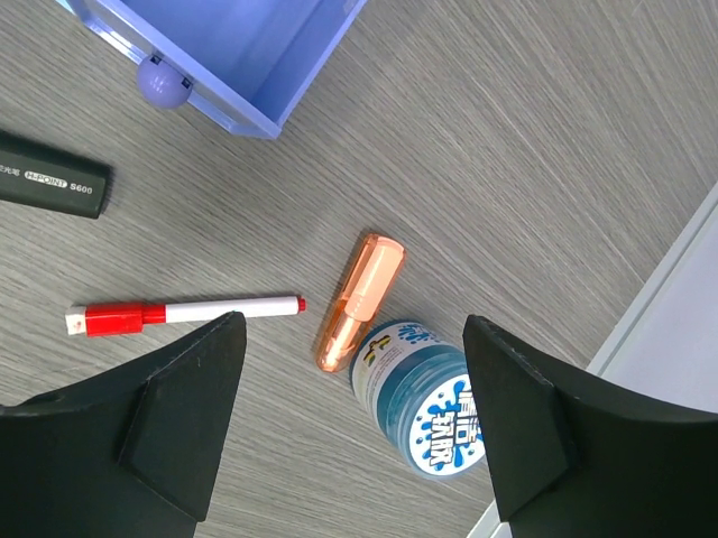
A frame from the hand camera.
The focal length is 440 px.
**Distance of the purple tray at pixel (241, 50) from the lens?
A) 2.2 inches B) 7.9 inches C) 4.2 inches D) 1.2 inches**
B

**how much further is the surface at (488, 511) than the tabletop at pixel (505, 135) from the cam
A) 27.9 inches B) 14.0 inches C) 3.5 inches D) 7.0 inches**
C

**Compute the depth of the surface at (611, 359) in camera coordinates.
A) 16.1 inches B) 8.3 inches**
A

